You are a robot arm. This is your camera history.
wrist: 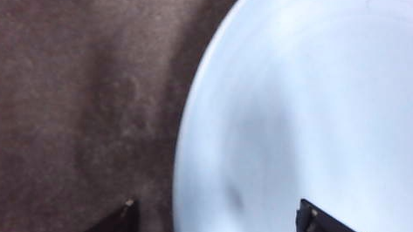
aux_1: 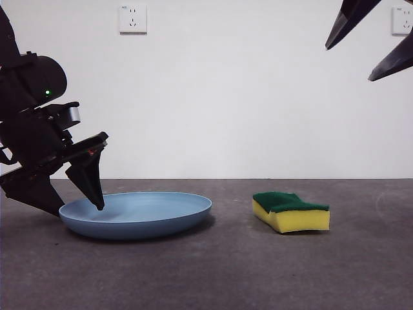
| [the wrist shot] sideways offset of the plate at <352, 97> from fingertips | right by 6 cm |
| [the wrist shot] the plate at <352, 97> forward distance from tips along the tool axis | 5 cm |
